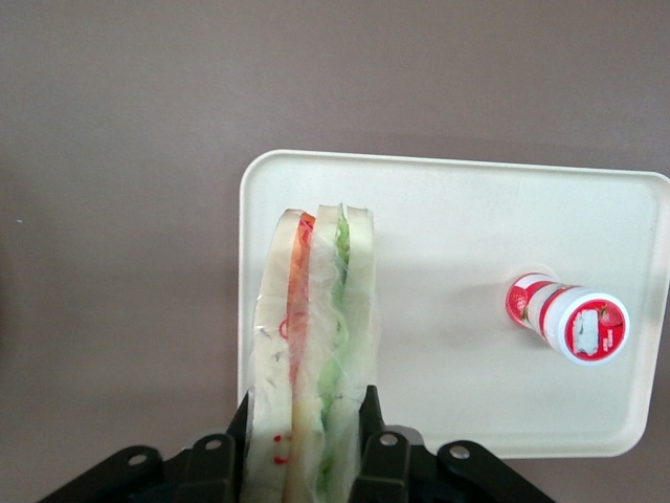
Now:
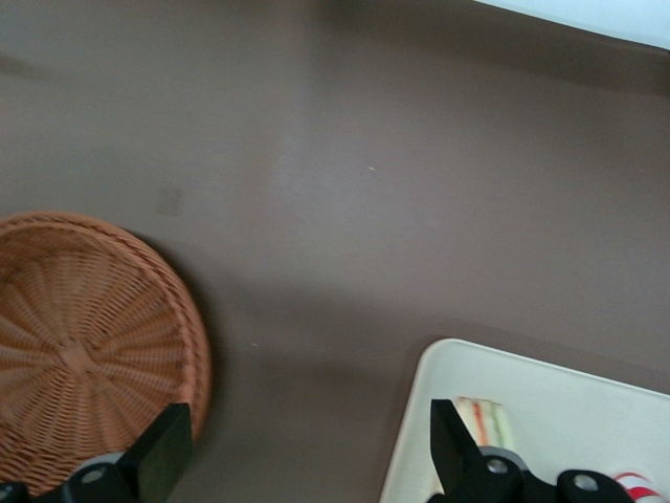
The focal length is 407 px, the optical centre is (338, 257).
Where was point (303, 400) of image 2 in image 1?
[107, 281]
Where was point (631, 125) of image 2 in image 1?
out of view
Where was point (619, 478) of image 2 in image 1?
[516, 281]
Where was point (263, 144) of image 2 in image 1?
out of view
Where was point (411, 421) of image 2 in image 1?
[253, 274]
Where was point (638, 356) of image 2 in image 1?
[516, 130]
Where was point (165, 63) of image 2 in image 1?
out of view
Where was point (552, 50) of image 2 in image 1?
out of view
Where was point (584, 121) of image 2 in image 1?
out of view
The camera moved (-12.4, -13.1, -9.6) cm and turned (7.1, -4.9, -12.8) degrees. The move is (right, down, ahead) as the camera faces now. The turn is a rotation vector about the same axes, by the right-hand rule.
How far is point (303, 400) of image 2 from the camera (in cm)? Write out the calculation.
Same point in image 1: (107, 281)
Lens distortion: small
Corrected for the turn = (107, 281) rotated by (-7.1, 4.9, 12.8) degrees = (144, 283)
Disparity in x = 144 - 303 = -159 px
Pixels from centre = 144 - 338 = -194 px
Depth = (focal length · move right - pixels from centre · move ahead) / disparity = (407 · (-12.4) - (-194) · (-9.6)) / (-159) = (-5046.8 - 1862.4) / (-159) = -6909.2 / (-159) = 43.5 cm
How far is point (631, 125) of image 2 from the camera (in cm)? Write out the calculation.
Same point in image 1: out of view, so can't triangulate
Depth by eye ≈ 42.1 cm
